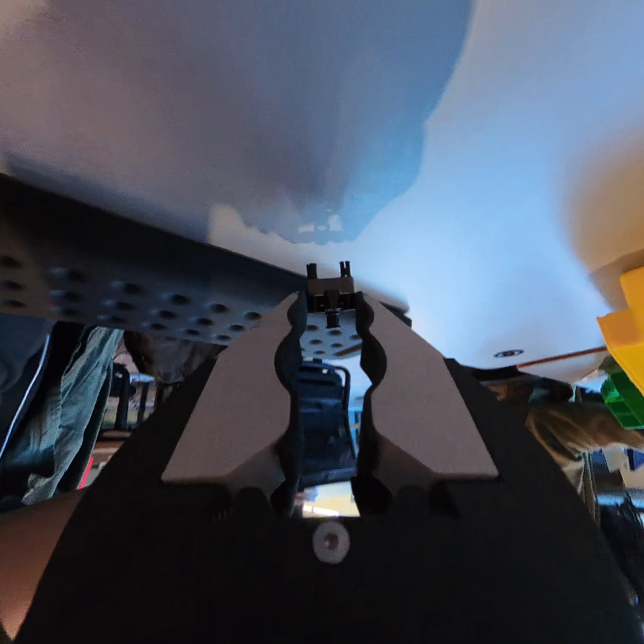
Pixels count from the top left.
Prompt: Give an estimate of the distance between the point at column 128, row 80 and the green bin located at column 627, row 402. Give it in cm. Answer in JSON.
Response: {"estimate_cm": 62.5}

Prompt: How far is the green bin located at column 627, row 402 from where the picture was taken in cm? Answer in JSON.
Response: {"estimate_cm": 43.0}

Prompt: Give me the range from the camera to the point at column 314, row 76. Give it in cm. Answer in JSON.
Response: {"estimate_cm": 9.0}

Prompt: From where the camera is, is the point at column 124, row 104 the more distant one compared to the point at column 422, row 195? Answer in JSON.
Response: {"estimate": false}

